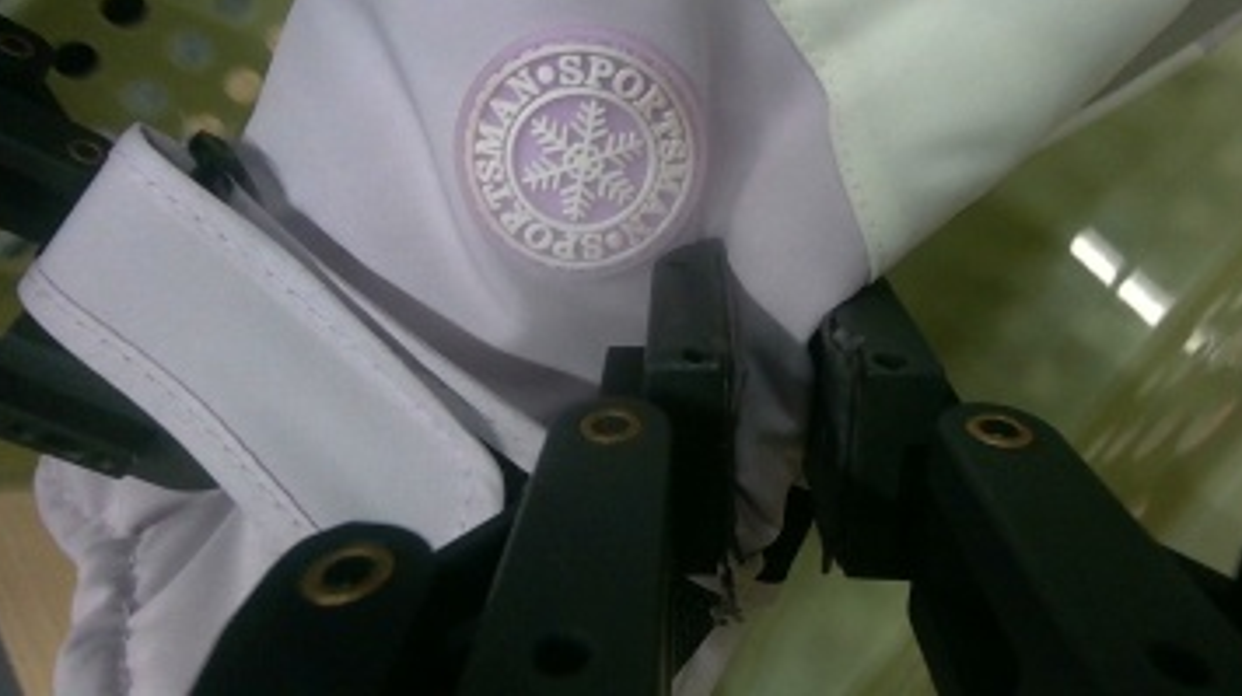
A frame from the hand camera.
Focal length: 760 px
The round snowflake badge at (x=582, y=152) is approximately 2.8 cm in width.
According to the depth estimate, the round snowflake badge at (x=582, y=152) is 9.1 cm from the camera.
